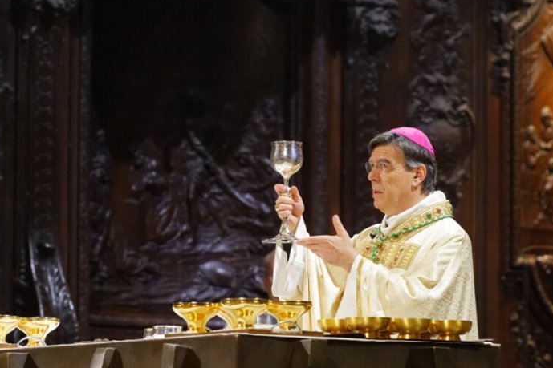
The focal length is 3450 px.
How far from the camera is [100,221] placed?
1865cm

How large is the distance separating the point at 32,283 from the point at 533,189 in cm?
390

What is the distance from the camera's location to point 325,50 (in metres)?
19.2

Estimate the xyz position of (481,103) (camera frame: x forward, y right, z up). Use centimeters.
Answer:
(1972, 117, 46)

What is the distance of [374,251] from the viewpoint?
11339 millimetres

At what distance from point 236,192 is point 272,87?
0.64 m

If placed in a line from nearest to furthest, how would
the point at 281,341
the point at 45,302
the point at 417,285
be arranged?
1. the point at 281,341
2. the point at 417,285
3. the point at 45,302

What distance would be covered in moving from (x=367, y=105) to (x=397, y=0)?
67 cm

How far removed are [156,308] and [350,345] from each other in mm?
10779

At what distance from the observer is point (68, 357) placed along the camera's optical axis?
30.1 ft

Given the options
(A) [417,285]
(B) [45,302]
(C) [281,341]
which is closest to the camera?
(C) [281,341]

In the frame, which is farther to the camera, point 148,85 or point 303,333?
point 148,85

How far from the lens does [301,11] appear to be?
1939 cm

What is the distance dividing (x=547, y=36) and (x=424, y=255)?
9.50 m

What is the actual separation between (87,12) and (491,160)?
2739 millimetres

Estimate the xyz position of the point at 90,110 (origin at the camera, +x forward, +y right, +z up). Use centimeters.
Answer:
(1855, -100, 40)

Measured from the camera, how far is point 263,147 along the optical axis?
19.4 m

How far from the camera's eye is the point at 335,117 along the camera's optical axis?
19146 millimetres

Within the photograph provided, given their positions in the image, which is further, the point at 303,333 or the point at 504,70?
the point at 504,70

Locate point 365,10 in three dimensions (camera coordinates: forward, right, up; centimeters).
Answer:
(1889, 49, 95)

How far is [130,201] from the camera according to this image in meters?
18.9

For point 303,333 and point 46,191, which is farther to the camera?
point 46,191

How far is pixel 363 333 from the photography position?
26.9ft
